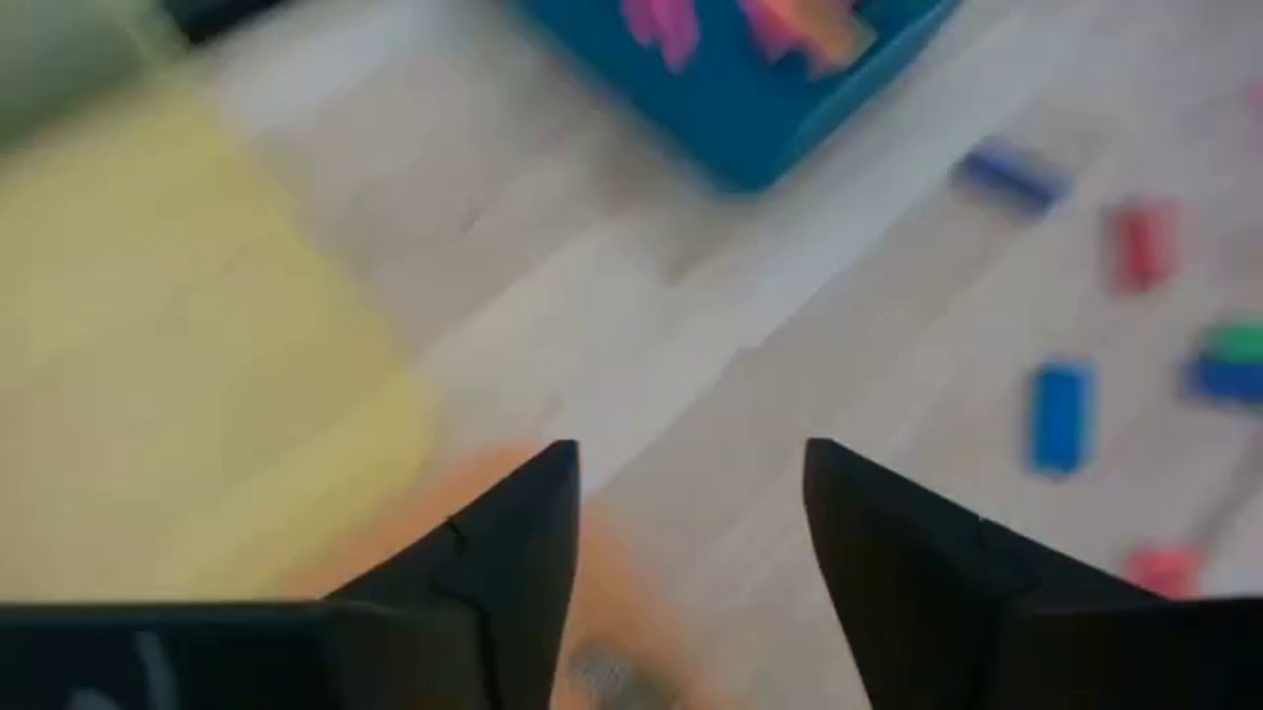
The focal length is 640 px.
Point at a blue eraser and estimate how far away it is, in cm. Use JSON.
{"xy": [1062, 377], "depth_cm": 28.9}
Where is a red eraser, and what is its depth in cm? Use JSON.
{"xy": [1147, 219], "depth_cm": 33.0}
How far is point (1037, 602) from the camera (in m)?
0.056
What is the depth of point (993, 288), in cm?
30.9
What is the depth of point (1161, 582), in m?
0.260
